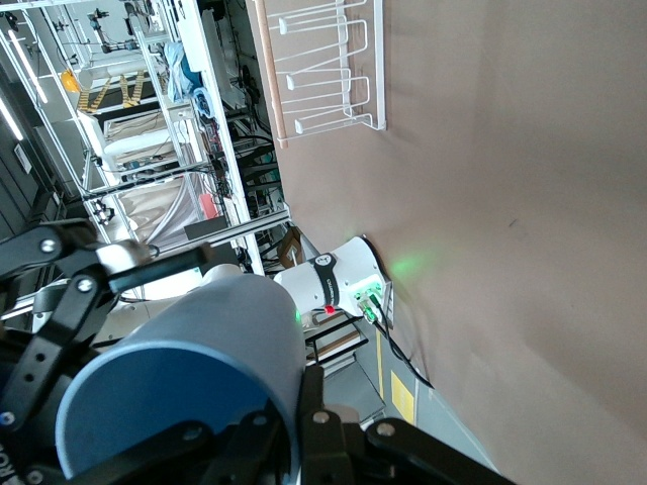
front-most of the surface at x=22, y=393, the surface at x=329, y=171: The surface at x=22, y=393
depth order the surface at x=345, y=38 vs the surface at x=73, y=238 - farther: The surface at x=345, y=38
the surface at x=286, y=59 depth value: 907 millimeters
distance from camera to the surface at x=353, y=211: 973 millimeters
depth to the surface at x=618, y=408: 446 millimeters
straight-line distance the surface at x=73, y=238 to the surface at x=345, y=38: 639 millimeters
